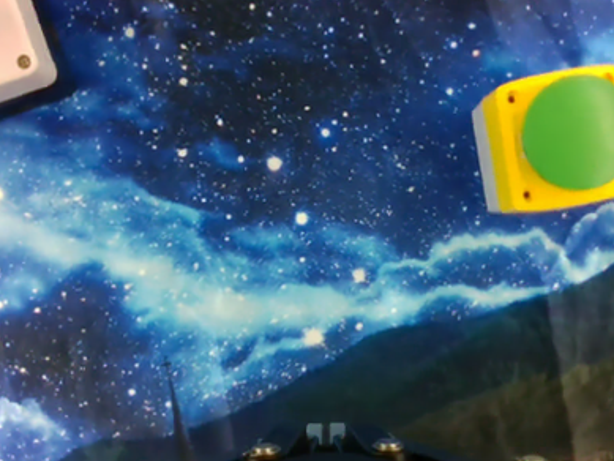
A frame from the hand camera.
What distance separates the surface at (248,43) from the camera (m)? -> 0.451 meters.
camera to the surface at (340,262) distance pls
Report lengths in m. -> 0.458 meters.
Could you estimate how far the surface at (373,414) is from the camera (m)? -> 0.463 meters.
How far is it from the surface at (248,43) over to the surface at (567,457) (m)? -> 0.339 meters.
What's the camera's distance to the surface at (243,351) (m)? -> 0.463 meters.
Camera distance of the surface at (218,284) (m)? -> 0.461 meters.
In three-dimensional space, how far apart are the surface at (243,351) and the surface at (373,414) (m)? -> 0.095 meters.
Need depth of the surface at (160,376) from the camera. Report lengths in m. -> 0.464 meters.
